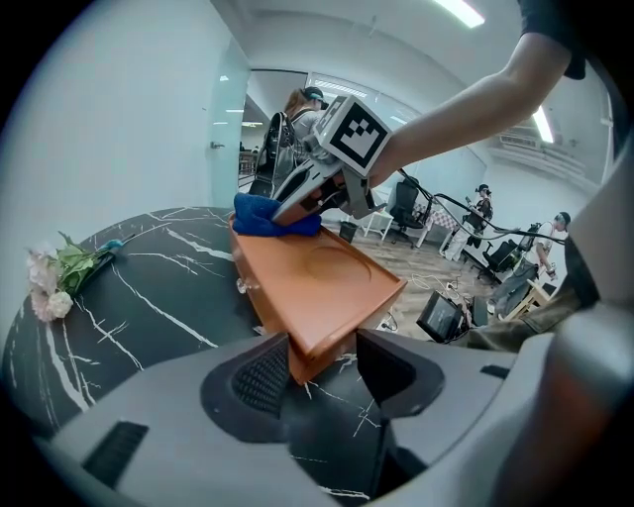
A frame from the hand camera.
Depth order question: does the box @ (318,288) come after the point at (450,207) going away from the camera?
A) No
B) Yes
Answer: A
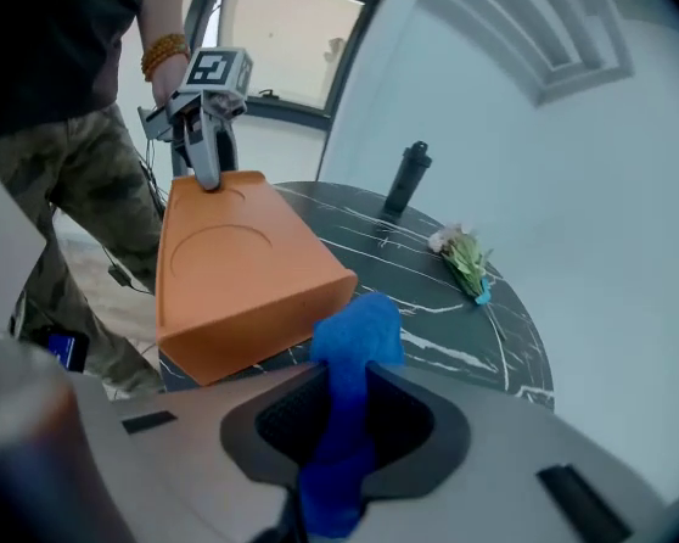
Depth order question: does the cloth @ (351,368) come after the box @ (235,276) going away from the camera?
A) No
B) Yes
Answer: A
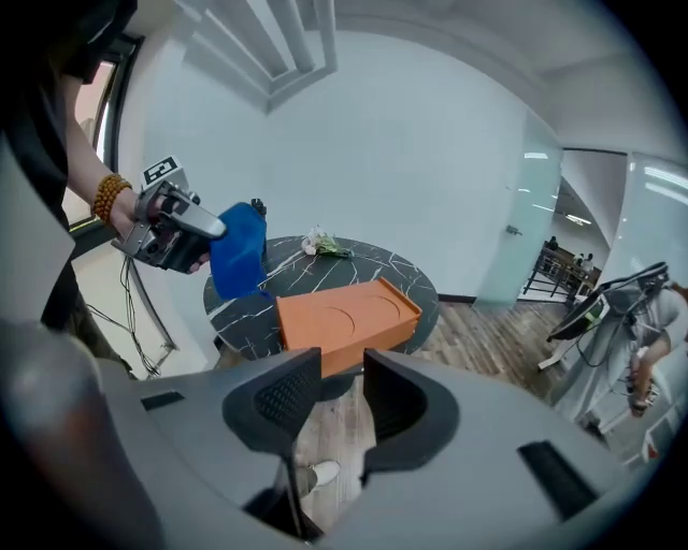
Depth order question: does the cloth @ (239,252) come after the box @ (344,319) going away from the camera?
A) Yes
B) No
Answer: B
